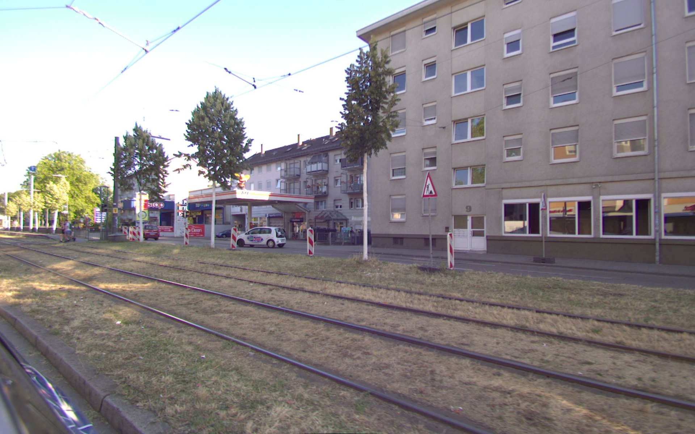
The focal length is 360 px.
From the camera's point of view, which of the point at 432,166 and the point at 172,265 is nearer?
the point at 172,265

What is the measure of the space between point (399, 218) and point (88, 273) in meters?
16.8

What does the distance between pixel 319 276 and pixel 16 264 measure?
40.8 feet

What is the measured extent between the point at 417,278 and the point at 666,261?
1237 cm

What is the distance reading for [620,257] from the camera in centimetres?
1584

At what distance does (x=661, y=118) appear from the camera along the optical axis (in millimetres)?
15042

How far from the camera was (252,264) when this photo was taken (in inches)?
541

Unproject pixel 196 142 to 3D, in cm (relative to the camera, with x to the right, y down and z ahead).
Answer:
(-725, -355, 1796)

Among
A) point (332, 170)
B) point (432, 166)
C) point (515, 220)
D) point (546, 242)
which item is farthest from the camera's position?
point (332, 170)

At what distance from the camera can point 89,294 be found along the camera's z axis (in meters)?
7.77

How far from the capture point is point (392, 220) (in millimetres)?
23641

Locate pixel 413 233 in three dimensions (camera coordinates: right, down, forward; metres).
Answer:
(4.46, 1.03, 22.43)

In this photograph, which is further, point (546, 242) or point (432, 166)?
point (432, 166)

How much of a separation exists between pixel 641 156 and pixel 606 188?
1.79m

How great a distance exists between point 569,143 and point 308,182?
3718 centimetres

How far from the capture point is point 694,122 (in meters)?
14.5

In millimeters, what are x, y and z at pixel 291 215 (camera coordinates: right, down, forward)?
(-7519, -92, 53334)

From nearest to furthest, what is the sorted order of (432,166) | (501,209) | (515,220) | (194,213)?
(501,209) < (515,220) < (432,166) < (194,213)

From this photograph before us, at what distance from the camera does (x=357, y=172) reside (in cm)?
4478

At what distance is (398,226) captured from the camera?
2311cm

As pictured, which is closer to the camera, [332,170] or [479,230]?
[479,230]

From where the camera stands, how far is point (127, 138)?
80.5ft

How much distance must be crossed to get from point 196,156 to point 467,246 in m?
15.2
